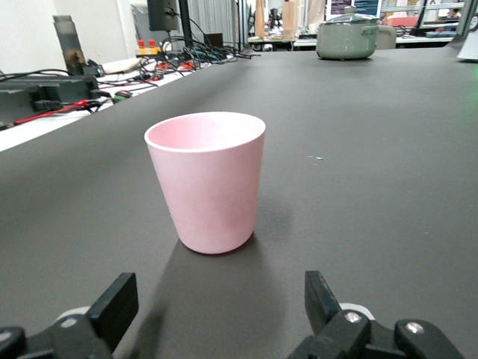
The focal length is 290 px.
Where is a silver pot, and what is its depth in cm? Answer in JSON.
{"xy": [346, 37], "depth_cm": 113.1}
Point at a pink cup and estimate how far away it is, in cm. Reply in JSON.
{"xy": [206, 155], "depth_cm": 15.3}
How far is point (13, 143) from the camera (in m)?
0.440
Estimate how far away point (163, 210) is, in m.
0.253
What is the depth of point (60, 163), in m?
0.356
